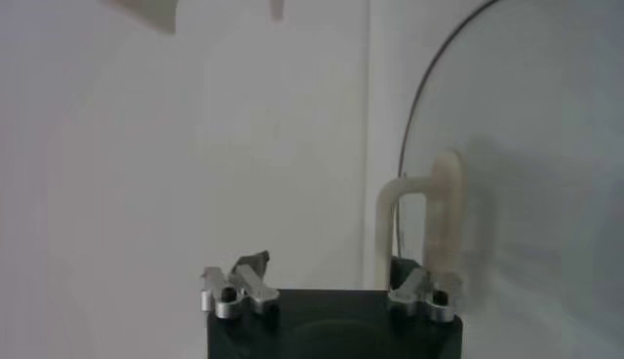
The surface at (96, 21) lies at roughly 40.4 cm from the camera.
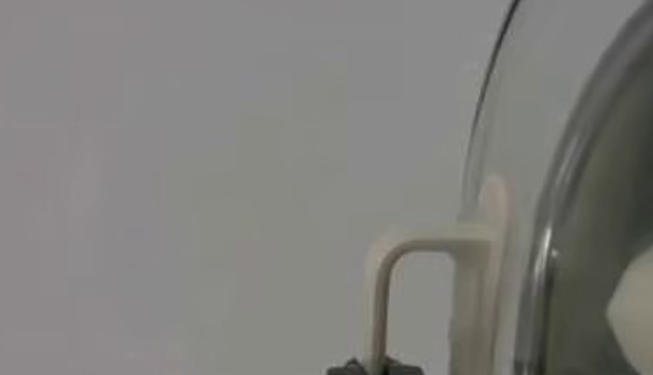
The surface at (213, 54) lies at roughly 48.4 cm from the camera.
